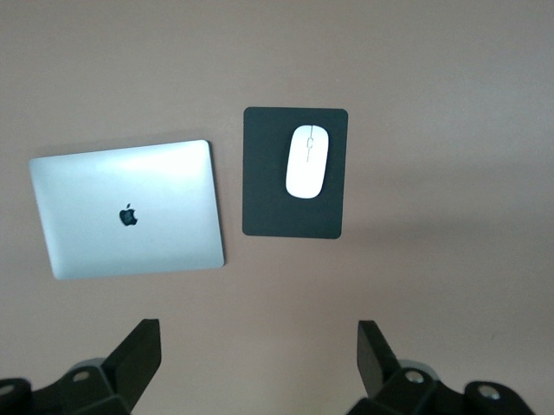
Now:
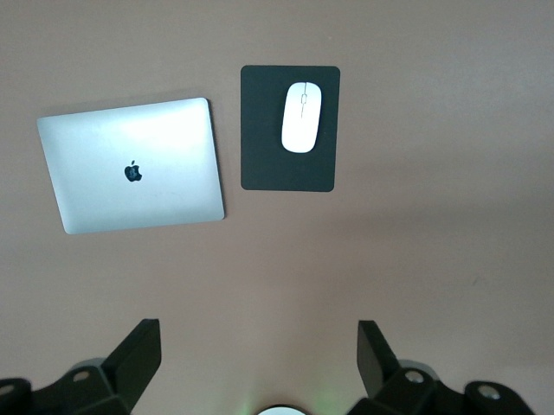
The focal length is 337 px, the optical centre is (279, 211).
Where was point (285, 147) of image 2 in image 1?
[289, 192]
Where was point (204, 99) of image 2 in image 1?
[205, 141]
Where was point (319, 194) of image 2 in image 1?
[326, 241]
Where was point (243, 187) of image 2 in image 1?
[245, 232]
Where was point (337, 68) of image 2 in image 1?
[345, 111]
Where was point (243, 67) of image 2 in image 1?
[247, 109]
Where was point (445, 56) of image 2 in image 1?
[458, 100]
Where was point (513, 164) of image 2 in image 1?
[532, 212]
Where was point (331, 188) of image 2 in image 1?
[338, 235]
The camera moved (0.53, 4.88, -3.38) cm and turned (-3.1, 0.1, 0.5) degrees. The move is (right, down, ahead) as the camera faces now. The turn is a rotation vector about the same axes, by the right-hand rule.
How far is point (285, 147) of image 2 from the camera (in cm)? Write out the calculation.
Same point in image 1: (289, 192)
Lens distortion: small
With the camera's turn undone = (289, 192) rotated by (3.1, -0.1, -0.5) degrees = (288, 174)
Parallax in y = 174 − 147 = 27 px
Pixels from centre = 174 − 211 = -37 px
Depth = (focal length × move down − pixels from centre × move ahead) / parallax = (337 × 4.88 − (-37) × (-3.38)) / 27 = (1644.56 − 125.06) / 27 = 1519.5 / 27 = 56.3 cm
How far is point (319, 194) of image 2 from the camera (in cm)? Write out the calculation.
Same point in image 1: (326, 241)
Lens distortion: small
With the camera's turn undone = (326, 241) rotated by (3.1, -0.1, -0.5) degrees = (325, 222)
Parallax in y = 222 − 194 = 28 px
Pixels from centre = 222 − 211 = 11 px
Depth = (focal length × move down − pixels from centre × move ahead) / parallax = (337 × 4.88 − 11 × (-3.38)) / 28 = (1644.56 − (-37.18)) / 28 = 1681.74 / 28 = 60.1 cm
